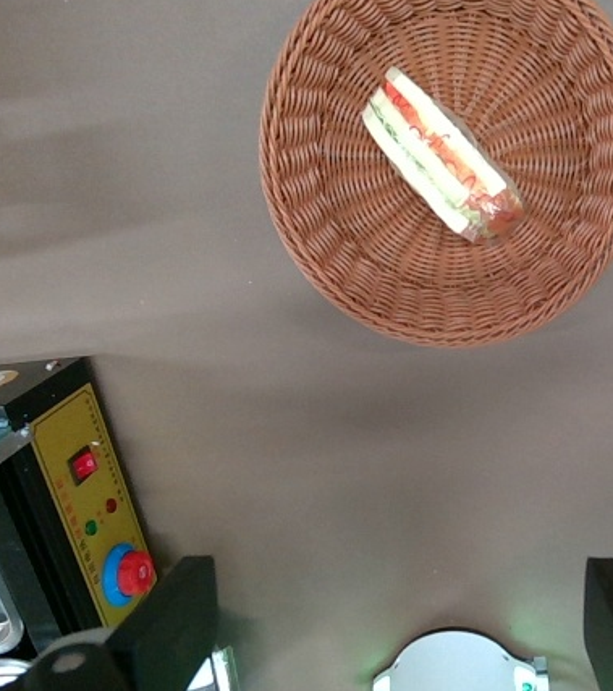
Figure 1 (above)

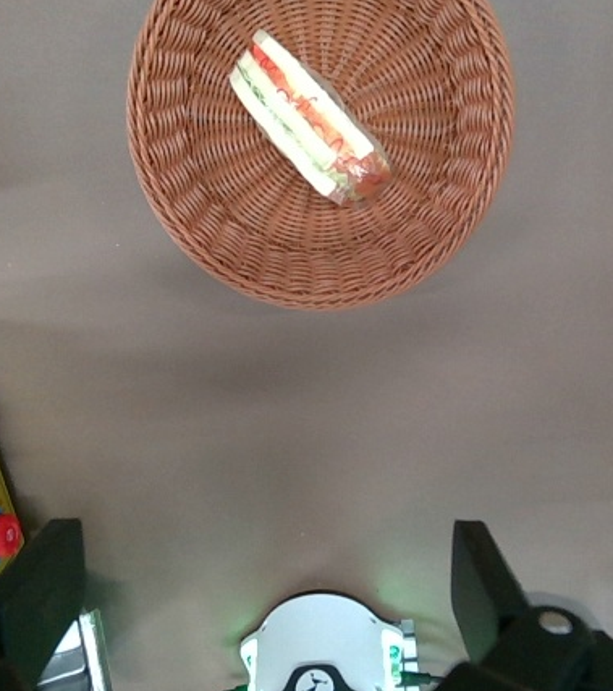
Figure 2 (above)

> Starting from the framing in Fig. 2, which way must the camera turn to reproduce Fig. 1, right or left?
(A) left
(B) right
A
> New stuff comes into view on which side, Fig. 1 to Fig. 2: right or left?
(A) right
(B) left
A
